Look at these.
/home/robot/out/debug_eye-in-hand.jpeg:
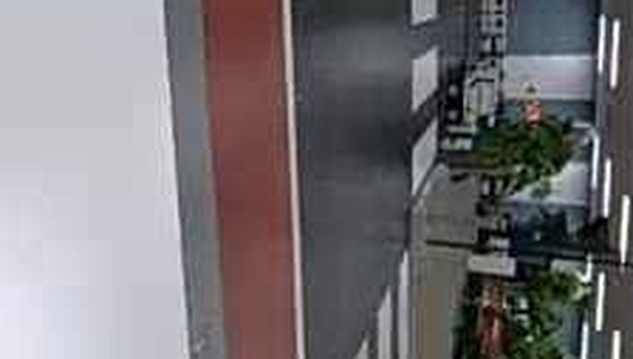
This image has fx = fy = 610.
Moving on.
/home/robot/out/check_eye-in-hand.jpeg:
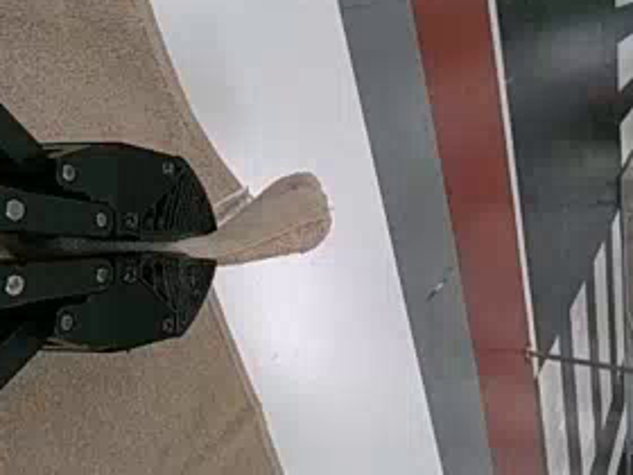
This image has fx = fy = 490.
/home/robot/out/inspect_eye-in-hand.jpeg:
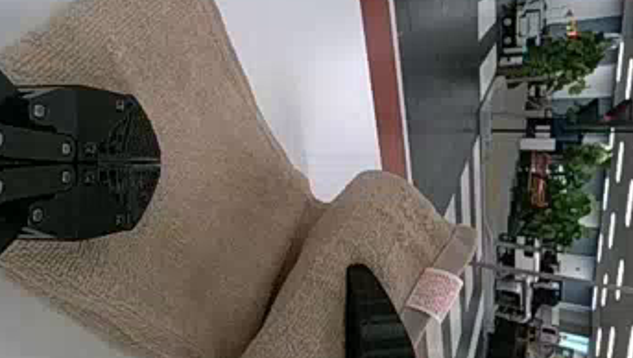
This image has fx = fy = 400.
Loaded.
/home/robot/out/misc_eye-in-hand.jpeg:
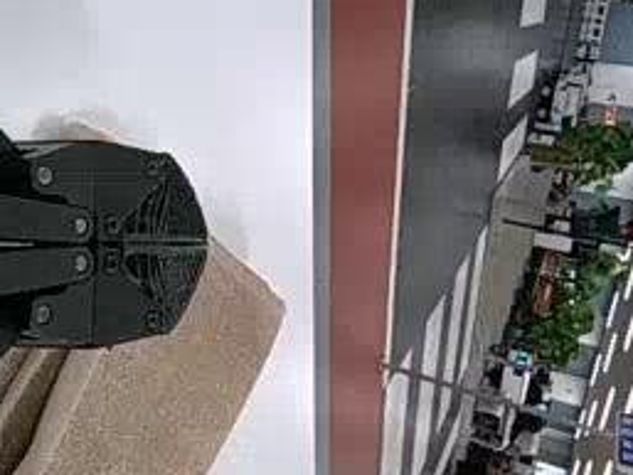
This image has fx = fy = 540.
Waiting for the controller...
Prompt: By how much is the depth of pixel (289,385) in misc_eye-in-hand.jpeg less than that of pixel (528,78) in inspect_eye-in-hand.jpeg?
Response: 24 feet

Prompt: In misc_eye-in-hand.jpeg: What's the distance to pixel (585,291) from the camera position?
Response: 40 feet

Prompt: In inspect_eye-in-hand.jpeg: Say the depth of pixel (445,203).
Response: 15 feet

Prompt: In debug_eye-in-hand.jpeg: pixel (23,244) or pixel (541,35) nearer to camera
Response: Pixel (23,244)

